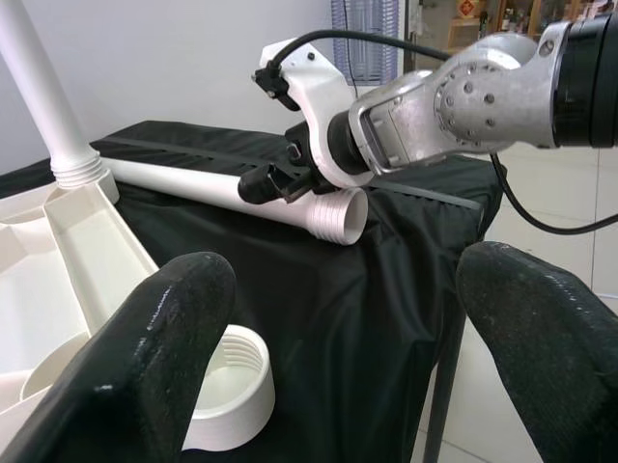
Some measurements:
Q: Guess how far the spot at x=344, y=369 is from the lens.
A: About 23.3 centimetres.
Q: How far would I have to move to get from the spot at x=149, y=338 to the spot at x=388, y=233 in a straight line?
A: About 29.3 centimetres.
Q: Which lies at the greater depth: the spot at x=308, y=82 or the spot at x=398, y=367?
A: The spot at x=308, y=82.
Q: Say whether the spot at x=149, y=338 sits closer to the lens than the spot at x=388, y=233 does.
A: Yes.
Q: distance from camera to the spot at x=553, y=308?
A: About 7.0 centimetres.
